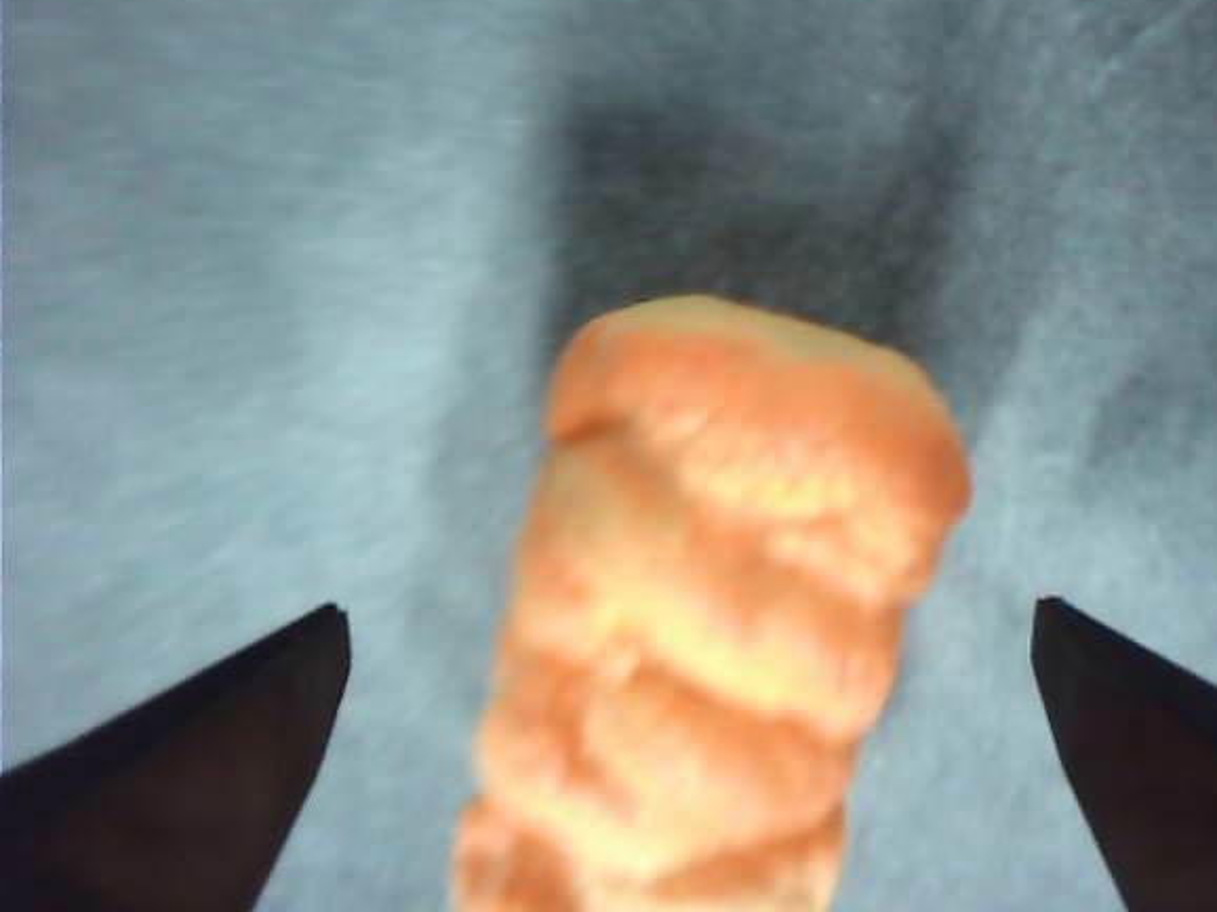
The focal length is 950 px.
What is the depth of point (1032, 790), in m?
0.165
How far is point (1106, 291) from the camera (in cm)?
13.9
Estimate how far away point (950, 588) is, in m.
0.156
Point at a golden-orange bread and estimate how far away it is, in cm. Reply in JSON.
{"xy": [788, 422], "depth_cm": 10.6}
